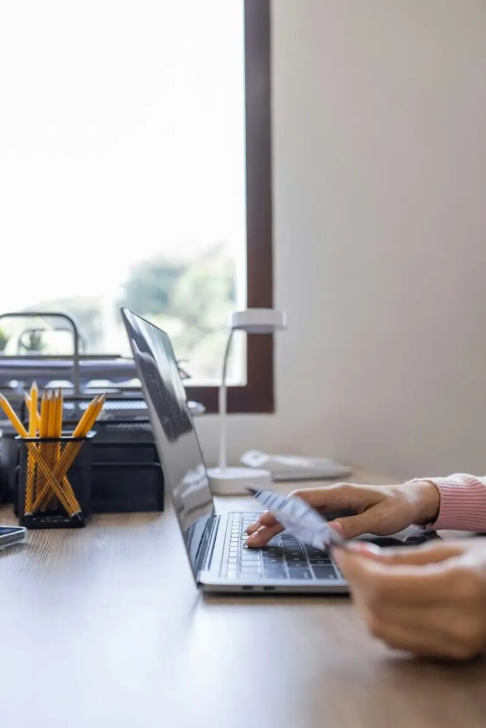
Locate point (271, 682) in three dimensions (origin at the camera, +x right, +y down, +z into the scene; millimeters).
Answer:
(17, 192, 419)

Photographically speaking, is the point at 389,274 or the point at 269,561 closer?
the point at 269,561

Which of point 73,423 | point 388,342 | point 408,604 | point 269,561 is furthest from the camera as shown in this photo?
point 388,342

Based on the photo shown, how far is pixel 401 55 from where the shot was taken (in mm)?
1769

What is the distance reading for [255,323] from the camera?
4.43 feet

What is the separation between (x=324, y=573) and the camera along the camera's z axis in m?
0.62

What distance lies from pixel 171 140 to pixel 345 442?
0.92 metres

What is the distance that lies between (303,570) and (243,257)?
4.04 ft

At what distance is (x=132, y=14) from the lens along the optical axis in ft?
6.02

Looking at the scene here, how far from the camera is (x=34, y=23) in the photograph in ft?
5.99

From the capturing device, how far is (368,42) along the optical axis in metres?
1.76

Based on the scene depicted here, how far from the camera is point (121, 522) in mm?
969

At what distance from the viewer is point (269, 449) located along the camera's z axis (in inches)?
67.4

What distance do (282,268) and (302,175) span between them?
24 centimetres

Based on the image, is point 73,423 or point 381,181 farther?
point 381,181

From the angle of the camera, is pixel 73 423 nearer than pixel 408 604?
No

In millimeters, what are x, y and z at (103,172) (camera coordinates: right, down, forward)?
(-369, -505, 1842)

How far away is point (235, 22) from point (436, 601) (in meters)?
1.76

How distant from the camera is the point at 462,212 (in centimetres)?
178

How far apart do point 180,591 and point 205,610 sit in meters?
0.06

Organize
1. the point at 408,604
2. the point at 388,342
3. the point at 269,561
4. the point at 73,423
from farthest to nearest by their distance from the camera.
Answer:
the point at 388,342 > the point at 73,423 > the point at 269,561 > the point at 408,604

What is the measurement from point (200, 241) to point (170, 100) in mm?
388

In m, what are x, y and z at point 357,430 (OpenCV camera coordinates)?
(0.29, 0.17, 1.73)
